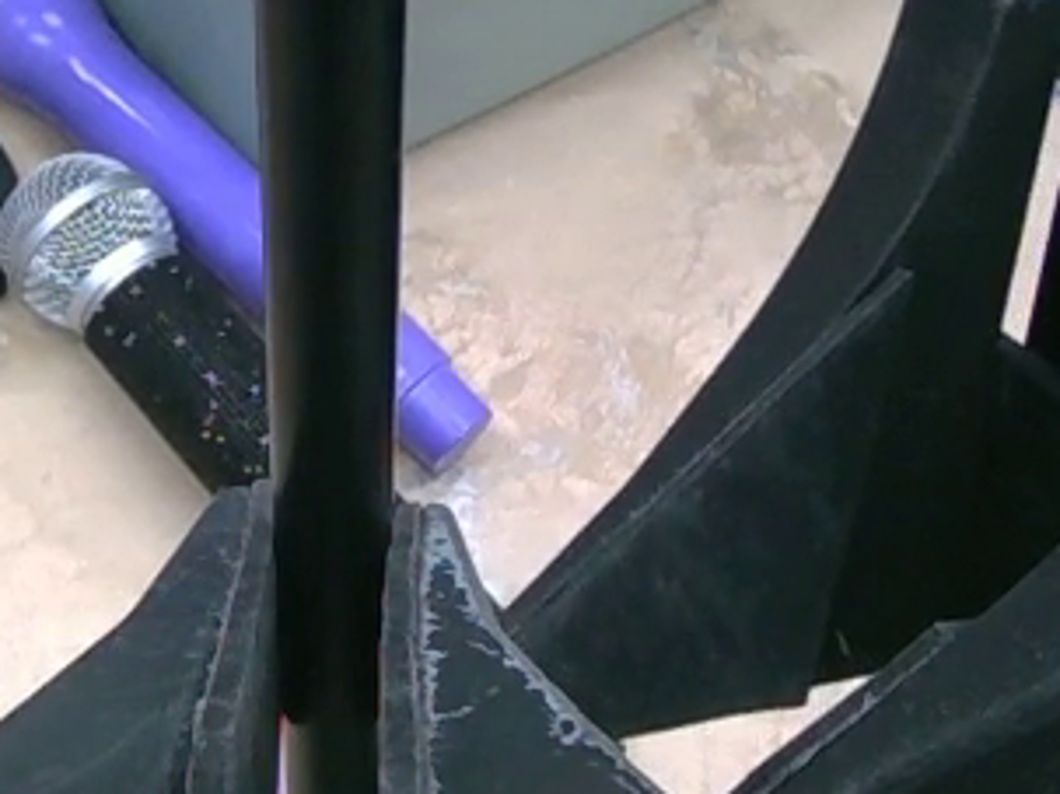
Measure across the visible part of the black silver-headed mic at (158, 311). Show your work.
Real size ≈ 3.8 cm
Opposite edges: (103, 366), (200, 270)
Size in the image = √((200 - 103)² + (366 - 270)²) = 136 px
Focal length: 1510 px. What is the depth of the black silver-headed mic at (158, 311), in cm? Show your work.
Depth = focal length × real size / size in the image = 1510 × 3.8 / 136 = 42.2 cm
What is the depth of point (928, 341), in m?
0.194
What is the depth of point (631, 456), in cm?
47.9
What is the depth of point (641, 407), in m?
0.492
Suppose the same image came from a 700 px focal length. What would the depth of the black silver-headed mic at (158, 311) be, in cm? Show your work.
Depth = focal length × real size / size in the image = 700 × 3.8 / 136 = 19.6 cm
